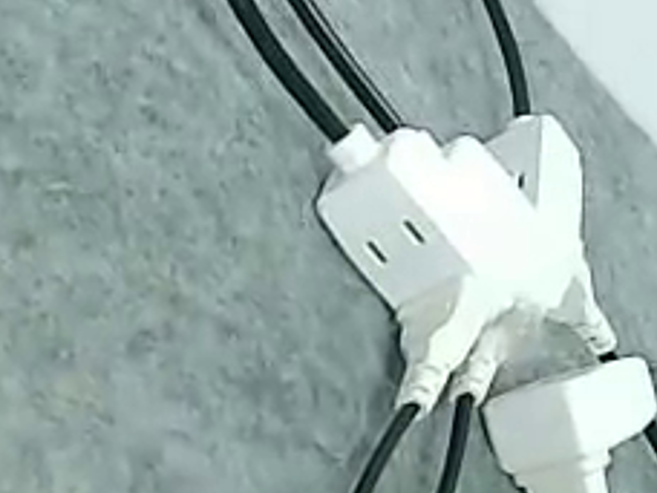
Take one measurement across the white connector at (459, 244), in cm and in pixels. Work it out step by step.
True size ≈ 5.8 cm
Opposite edges: (441, 149), (488, 387)
Size in pixels = √((488 - 441)² + (387 - 149)²) = 243 px
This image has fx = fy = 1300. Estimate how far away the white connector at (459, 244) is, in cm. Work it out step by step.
Depth = focal length × true size / size in pixels = 1300 × 5.8 / 243 = 31.0 cm
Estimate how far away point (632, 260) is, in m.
0.456
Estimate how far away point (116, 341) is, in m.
0.245
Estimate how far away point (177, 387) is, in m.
0.254
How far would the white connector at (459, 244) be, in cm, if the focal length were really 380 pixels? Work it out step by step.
Depth = focal length × true size / size in pixels = 380 × 5.8 / 243 = 9.1 cm
